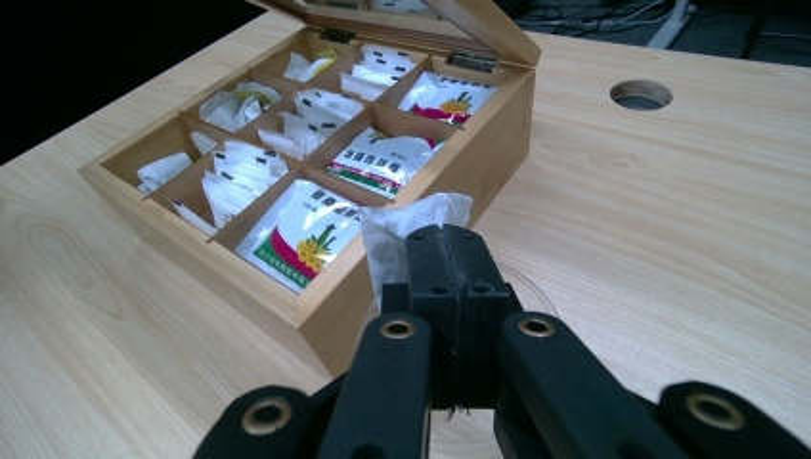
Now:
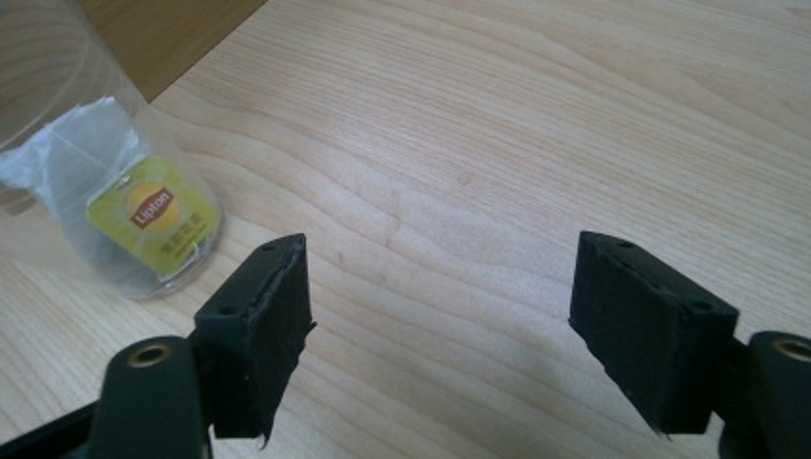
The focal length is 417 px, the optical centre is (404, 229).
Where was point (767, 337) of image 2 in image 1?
on the gripper
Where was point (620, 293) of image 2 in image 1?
on the gripper
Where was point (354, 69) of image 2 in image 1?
[571, 281]
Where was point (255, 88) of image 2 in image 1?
hidden
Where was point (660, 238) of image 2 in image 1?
out of view
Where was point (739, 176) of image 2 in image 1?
out of view
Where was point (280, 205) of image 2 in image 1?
hidden
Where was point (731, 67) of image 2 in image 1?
out of view
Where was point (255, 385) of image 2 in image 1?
on the gripper
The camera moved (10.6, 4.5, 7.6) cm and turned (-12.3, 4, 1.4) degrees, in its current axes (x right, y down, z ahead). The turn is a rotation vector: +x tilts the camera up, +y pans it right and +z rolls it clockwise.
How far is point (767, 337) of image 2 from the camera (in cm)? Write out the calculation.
Same point in image 1: it moves with the camera, so can't triangulate
Estimated depth ~ 6.2 cm
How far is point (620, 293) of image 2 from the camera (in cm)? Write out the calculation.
Same point in image 1: it moves with the camera, so can't triangulate
Estimated depth ~ 7.8 cm
